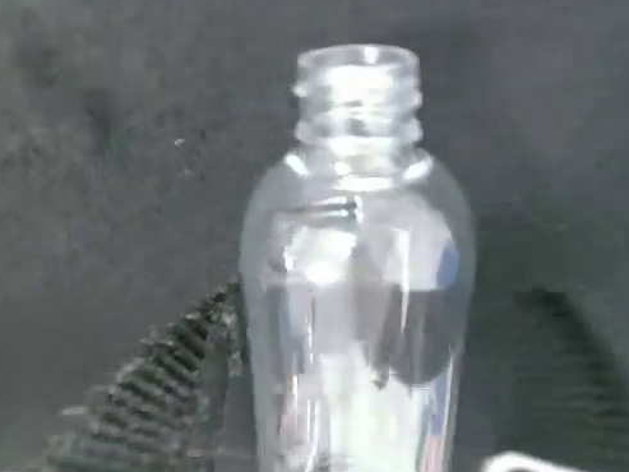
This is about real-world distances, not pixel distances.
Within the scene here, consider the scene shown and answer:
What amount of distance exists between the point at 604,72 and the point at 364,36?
0.045 meters

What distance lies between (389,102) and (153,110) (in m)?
0.046

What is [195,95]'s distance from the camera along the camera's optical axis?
0.362 ft

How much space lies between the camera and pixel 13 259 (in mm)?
127

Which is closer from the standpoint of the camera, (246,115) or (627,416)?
(627,416)

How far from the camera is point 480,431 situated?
0.470 feet

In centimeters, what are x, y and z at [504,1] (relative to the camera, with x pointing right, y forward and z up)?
(3.4, 10.3, 4.1)

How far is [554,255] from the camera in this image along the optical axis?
12.6 centimetres

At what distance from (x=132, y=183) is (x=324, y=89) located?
4.5 centimetres

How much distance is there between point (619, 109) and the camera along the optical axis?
11.2cm

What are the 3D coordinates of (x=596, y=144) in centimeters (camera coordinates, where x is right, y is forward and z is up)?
(5.5, 11.5, 1.8)

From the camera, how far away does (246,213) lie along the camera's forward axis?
121 mm

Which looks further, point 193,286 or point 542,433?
point 193,286

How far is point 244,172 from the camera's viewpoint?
0.386ft

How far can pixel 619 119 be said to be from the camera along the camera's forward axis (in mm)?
113

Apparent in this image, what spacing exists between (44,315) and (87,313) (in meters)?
0.010

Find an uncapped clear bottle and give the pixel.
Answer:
(359,243)
